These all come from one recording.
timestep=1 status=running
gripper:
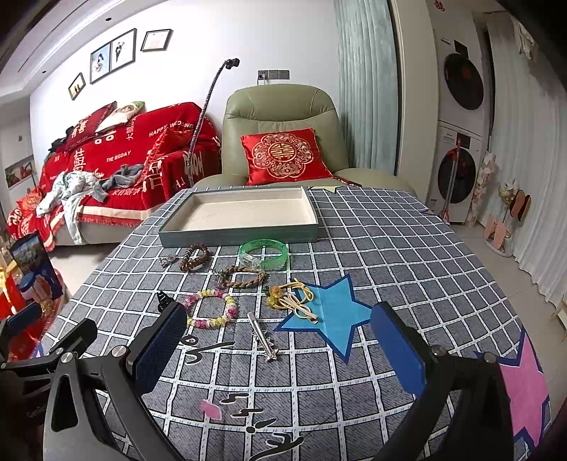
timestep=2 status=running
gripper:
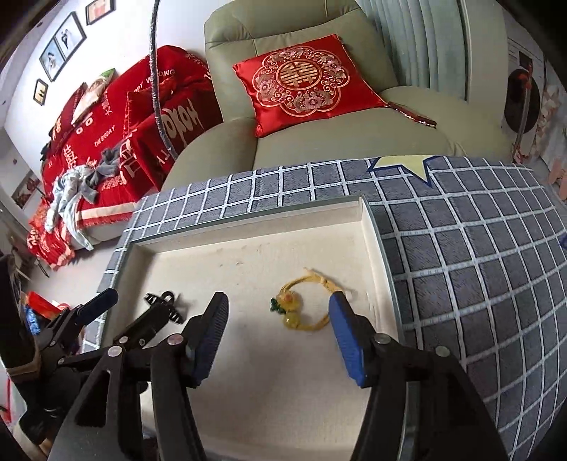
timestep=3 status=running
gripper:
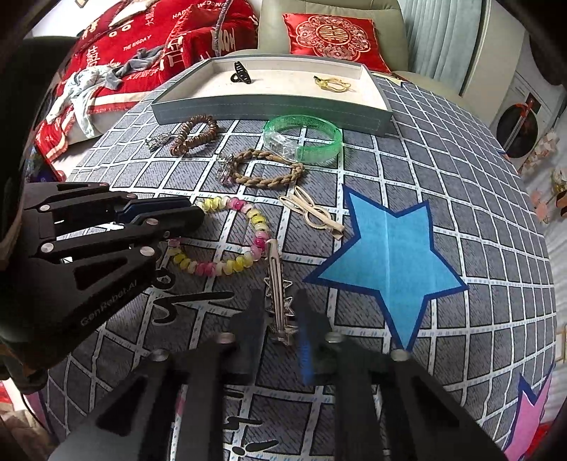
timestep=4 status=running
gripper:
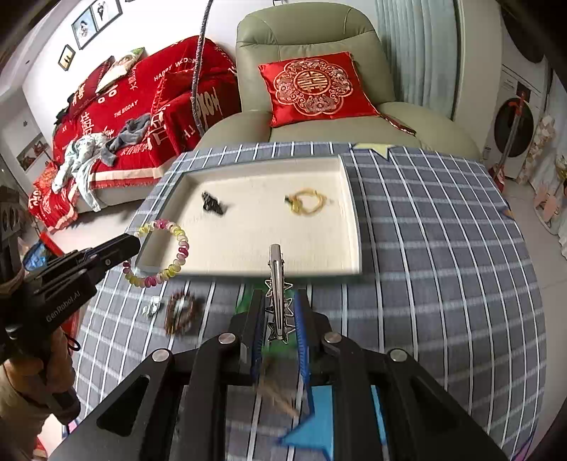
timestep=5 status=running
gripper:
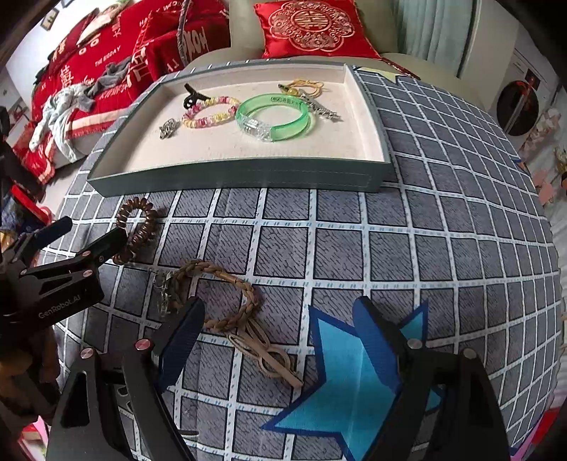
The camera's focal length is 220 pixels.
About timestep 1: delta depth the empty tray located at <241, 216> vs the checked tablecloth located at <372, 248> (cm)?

approximately 11.2 cm

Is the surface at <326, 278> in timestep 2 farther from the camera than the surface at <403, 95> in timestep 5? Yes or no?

no

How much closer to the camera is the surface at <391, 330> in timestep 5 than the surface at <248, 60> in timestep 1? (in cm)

125.1 cm

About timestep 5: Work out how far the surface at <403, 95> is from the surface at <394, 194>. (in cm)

approximately 21.6 cm

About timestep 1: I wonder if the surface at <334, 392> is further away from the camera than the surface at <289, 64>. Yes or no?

no

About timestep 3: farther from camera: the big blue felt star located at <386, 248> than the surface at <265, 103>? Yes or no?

no

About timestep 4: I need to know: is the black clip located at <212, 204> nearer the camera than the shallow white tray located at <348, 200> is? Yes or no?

no

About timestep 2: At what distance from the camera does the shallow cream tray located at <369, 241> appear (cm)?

approximately 18.2 cm

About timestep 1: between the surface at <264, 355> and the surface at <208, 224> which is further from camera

the surface at <208, 224>

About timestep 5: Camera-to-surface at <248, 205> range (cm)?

approximately 16.5 cm

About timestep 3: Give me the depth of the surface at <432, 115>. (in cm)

approximately 25.8 cm

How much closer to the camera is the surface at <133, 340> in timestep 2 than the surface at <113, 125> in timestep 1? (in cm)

116.8 cm

